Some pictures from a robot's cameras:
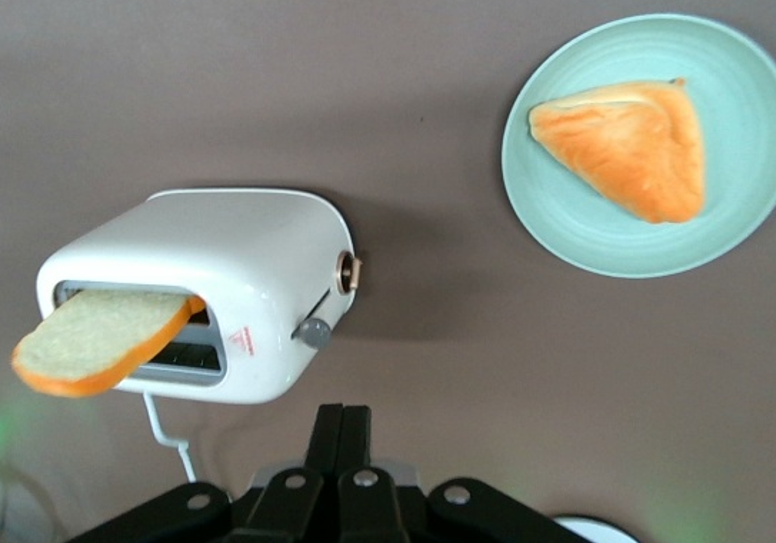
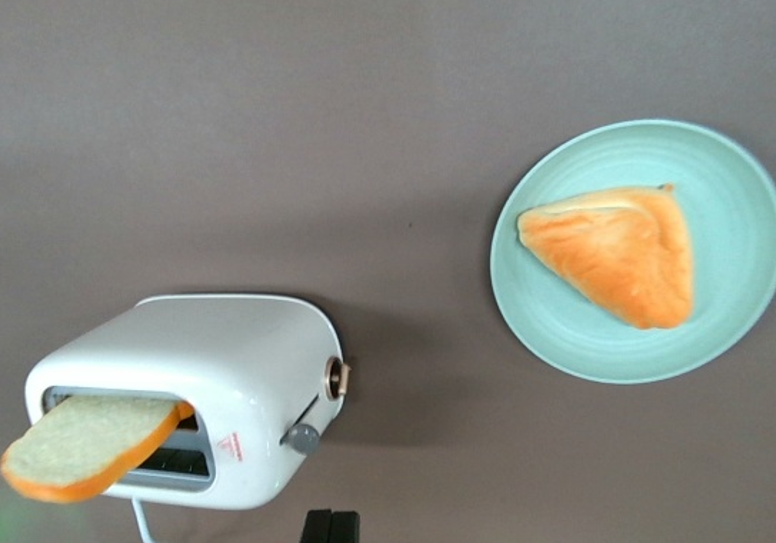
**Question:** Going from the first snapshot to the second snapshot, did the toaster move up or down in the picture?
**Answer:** down

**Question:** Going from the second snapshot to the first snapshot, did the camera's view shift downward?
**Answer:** yes

